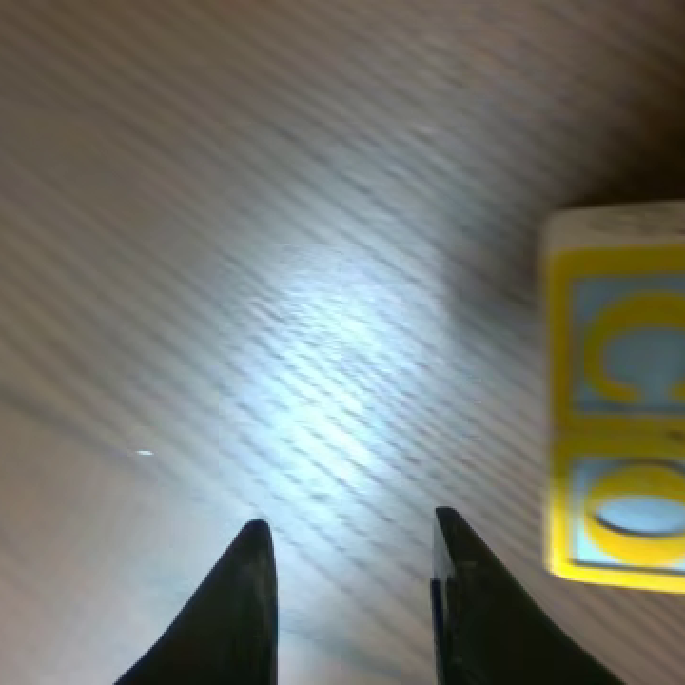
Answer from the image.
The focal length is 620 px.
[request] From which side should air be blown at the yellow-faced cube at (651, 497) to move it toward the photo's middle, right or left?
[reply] Right.
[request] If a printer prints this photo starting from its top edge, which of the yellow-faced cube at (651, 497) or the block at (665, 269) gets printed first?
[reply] The block.
